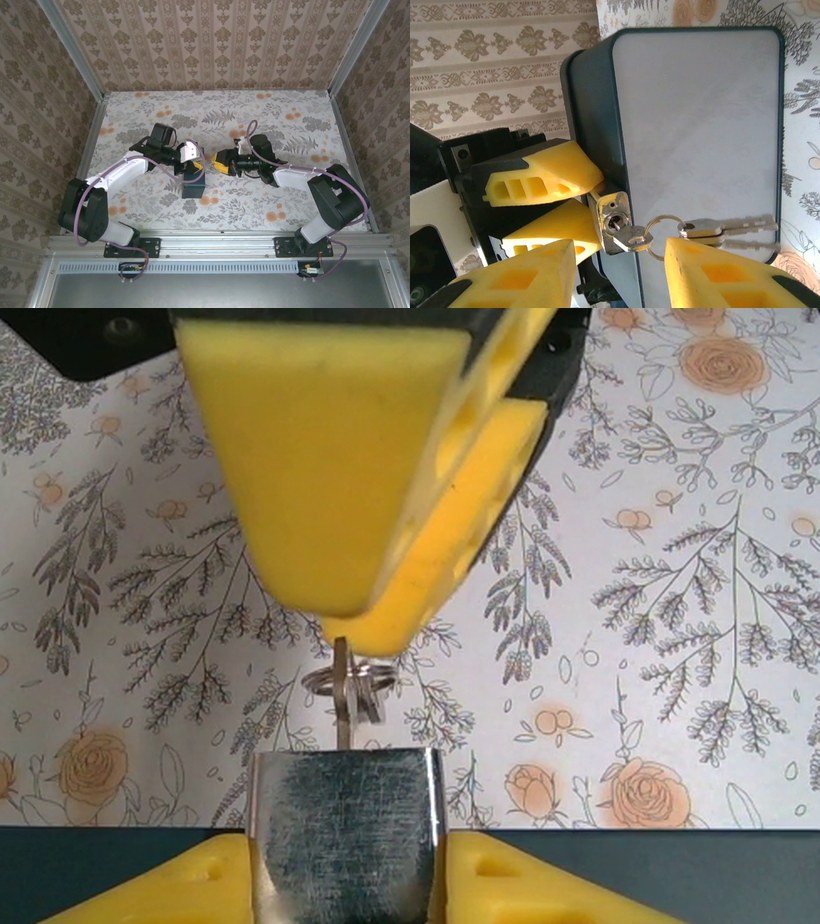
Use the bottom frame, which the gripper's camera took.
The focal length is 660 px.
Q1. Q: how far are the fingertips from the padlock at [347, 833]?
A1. Roughly 0.7 cm.

